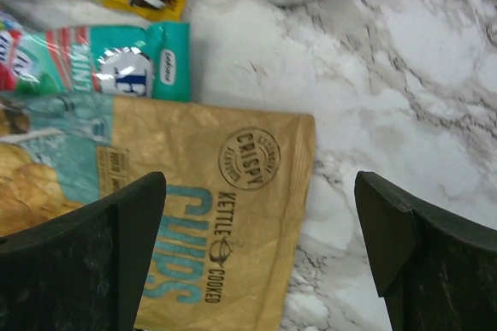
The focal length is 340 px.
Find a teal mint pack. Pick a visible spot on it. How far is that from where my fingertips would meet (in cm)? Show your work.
Where the fingertips would meet: pixel (259, 177), depth ≈ 14.9 cm
Teal mint pack: pixel (130, 61), depth ≈ 21.3 cm
Forward = object depth − fingertip depth = 21.3 − 14.9 = 6.4 cm
Right of the fingertips ≈ -8.5 cm
Down from the fingertips ≈ -6.6 cm
Straight-line distance = √(forward² + right² + down²) = √(6.4² + (-8.5)² + (-6.6)²) = 12.5 cm
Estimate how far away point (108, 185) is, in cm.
23.2
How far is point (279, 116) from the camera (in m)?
0.244
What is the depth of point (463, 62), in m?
0.248
